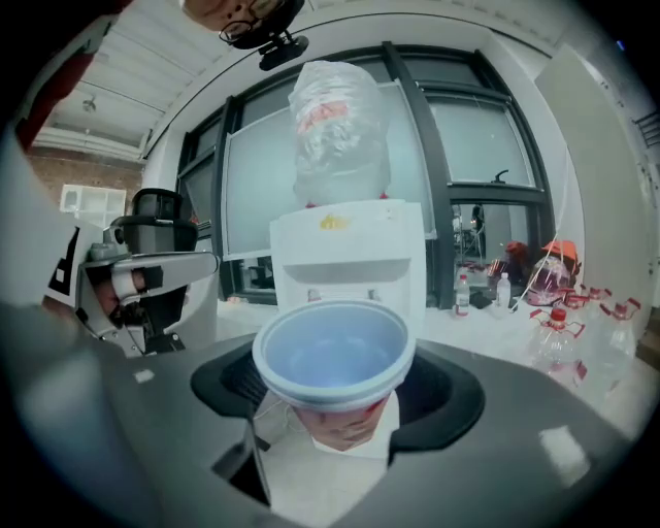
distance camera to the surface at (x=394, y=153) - 843 millimeters
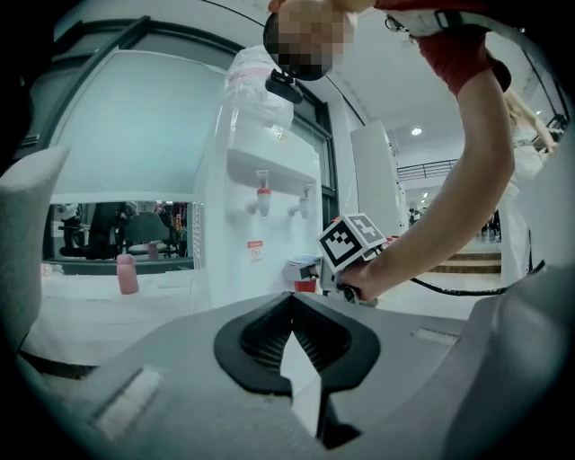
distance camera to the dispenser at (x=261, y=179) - 216 millimeters
